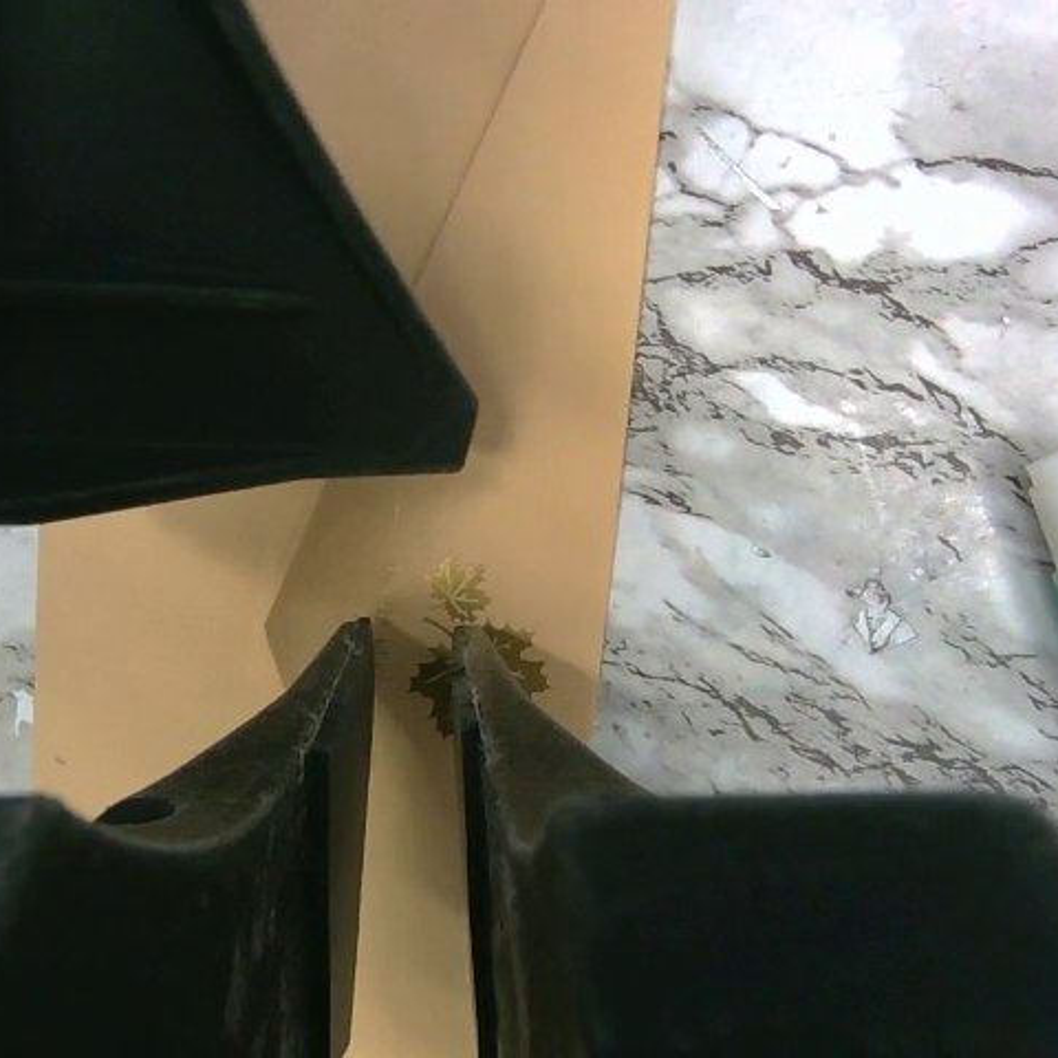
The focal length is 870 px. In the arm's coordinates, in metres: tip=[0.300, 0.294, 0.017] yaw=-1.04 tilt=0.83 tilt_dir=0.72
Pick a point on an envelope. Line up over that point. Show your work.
Envelope: at (486, 126)
Where the gripper would land: (425, 642)
Error right in the picture ≈ 0.013 m
Error up in the picture ≈ 0.087 m
Picture right, in the arm's axes = (cos(yaw), sin(yaw)) = (cos(-1.04), sin(-1.04)) = (0.506, -0.862)
Picture up, in the arm's axes = (-sin(yaw), cos(yaw)) = (0.862, 0.506)
Move = error right × picture right + error up × picture up = 0.013 × (0.506, -0.862) + 0.087 × (0.862, 0.506) = (0.082, 0.033) m
Goal = tip + move = (0.300, 0.294) + (0.082, 0.033) = (0.382, 0.327) m
Distance to move = √(0.082² + 0.033²) = 0.088 m
Lined up before the move (within 0.02 m)? 0.088 ≥ 0.02, so no
